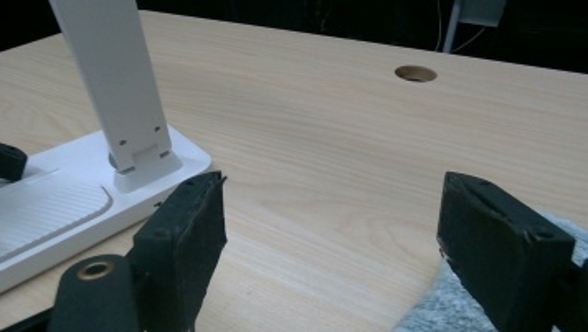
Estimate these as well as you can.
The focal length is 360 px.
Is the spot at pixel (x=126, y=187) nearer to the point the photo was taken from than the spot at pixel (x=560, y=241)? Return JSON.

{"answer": false}

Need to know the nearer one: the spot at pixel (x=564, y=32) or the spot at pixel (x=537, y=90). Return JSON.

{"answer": "spot at pixel (x=537, y=90)"}

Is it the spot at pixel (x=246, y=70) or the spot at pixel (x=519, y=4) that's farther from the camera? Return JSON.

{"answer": "spot at pixel (x=519, y=4)"}

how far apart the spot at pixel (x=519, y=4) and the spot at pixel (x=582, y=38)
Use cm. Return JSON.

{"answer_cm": 34.1}

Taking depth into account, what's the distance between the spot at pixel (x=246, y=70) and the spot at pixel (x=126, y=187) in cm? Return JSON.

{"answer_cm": 24.9}

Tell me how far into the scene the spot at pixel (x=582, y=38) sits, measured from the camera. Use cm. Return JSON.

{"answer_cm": 118.2}

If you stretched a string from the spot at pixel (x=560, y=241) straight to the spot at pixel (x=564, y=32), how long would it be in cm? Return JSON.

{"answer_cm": 149.6}

